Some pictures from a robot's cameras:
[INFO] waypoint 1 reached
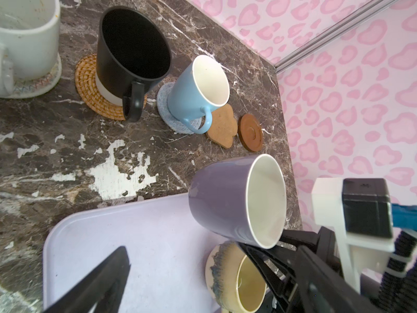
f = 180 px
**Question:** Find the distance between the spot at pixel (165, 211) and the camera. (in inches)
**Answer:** 12.1

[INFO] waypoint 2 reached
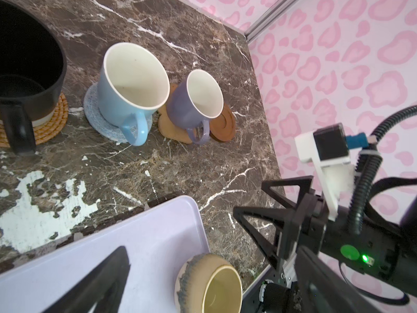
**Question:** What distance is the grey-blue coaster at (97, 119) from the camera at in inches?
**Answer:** 10.9

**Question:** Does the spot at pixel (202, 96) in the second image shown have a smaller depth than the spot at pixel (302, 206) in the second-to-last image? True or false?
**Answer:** true

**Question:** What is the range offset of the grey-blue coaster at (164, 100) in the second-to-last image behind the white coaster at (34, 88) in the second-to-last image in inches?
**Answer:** 4.8

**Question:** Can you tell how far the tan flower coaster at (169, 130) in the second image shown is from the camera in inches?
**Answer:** 14.1

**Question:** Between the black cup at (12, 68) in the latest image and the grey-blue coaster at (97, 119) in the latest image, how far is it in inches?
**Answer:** 3.9

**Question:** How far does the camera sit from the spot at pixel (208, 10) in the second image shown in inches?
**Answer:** 22.1

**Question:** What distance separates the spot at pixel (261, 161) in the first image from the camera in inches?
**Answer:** 7.7

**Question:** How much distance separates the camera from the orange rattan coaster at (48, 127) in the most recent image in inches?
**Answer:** 9.4

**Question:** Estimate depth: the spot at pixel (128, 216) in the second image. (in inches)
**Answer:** 11.2

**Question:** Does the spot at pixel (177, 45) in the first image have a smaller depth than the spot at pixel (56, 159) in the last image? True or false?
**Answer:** false

